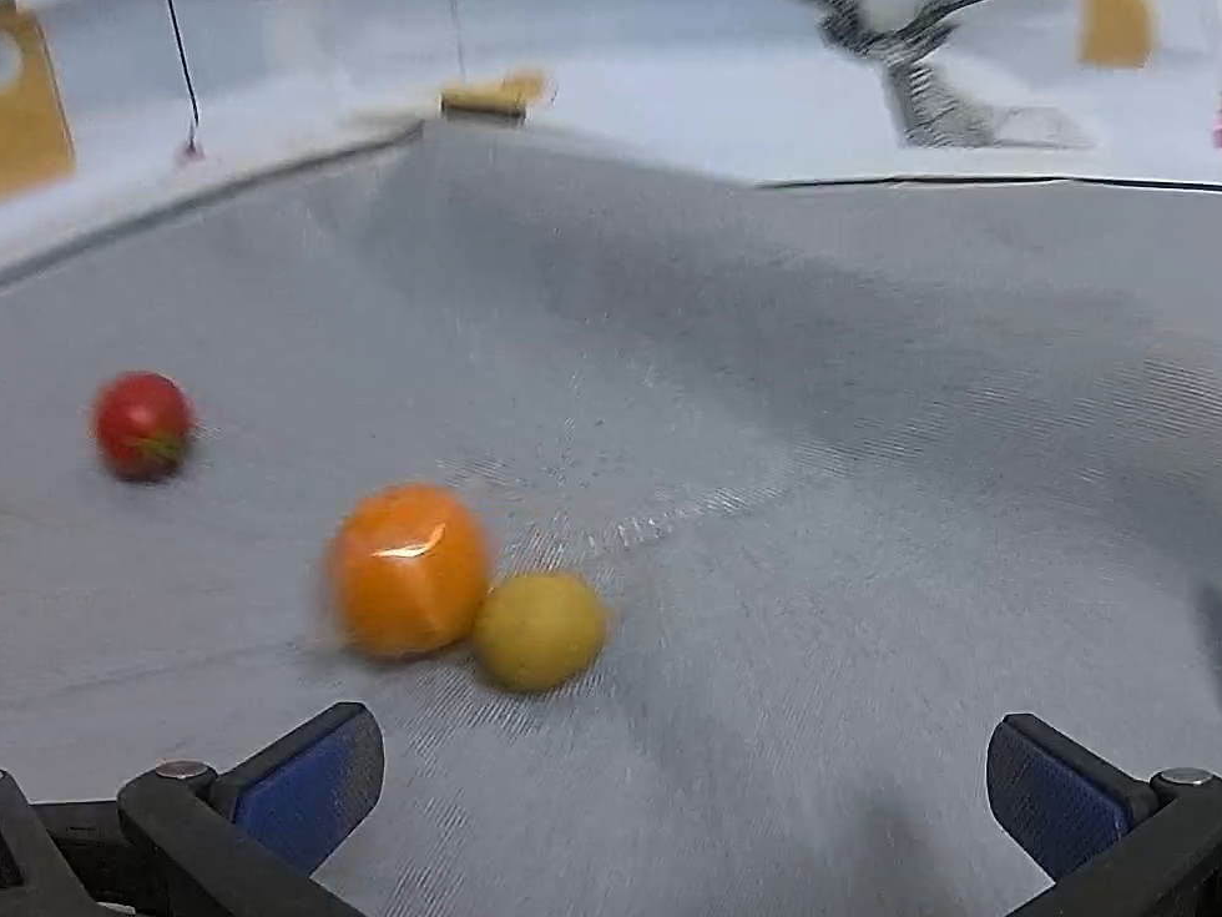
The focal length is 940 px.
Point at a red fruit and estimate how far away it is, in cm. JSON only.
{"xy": [144, 422], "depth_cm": 22.6}
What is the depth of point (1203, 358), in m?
0.210
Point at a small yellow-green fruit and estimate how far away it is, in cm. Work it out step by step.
Location: (539, 630)
Opposite edges: (480, 663), (595, 594)
Size in pixels = √((595 − 480)² + (663 − 594)²) = 134 px
Real size ≈ 2.9 cm
Distance from the camera = focal length × real size ÷ size in pixels = 940 × 2.9 ÷ 134 = 20.3 cm
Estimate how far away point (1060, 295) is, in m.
0.228
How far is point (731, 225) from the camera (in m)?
0.278
